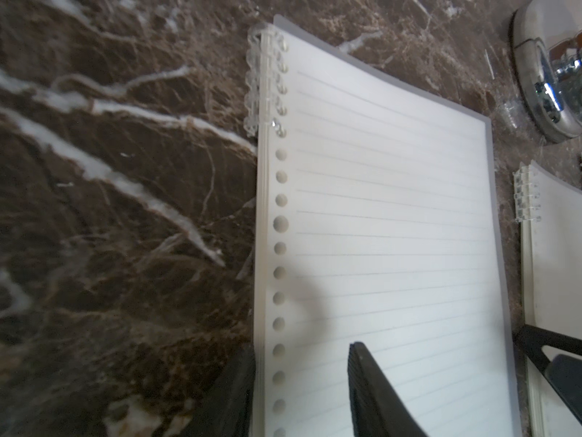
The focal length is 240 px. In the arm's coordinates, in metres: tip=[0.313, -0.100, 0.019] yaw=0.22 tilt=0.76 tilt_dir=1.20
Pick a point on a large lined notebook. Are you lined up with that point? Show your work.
Large lined notebook: at (381, 263)
Where the gripper would land if lowered straight down: (288, 348)
Gap right in the picture ~ 0.053 m
Gap up in the picture ~ 0.033 m
Picture right, in the arm's axes = (cos(yaw), sin(yaw)) = (cos(0.22), sin(0.22)) = (0.976, 0.218)
Picture up, in the arm's axes = (-sin(yaw), cos(yaw)) = (-0.218, 0.976)
Move = gap right * picture right + gap up * picture up = 0.053 * (0.976, 0.218) + 0.033 * (-0.218, 0.976) = (0.045, 0.044) m
Goal = tip + move = (0.313, -0.100) + (0.045, 0.044) = (0.358, -0.056) m
Distance to move = sqrt(0.045**2 + 0.044**2) = 0.063 m
Lined up (within 0.02 m)? 0.063 >= 0.02, so no
